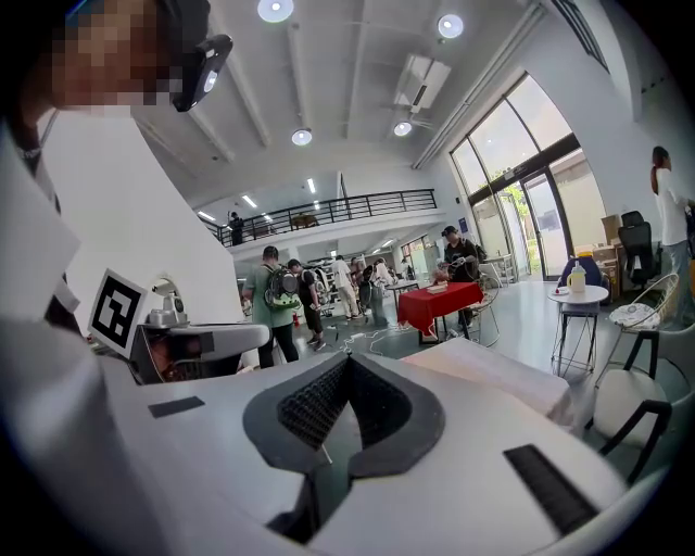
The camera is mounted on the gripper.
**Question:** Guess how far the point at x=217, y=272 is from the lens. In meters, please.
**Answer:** 2.408 m

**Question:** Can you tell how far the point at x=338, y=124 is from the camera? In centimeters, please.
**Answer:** 421.0 cm

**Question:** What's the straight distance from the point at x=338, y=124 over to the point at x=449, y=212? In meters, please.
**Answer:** 4.614 m

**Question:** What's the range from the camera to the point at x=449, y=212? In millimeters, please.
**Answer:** 4743 mm

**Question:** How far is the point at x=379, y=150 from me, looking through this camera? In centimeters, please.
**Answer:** 515.9 cm

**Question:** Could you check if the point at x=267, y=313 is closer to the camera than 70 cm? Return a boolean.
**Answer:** false

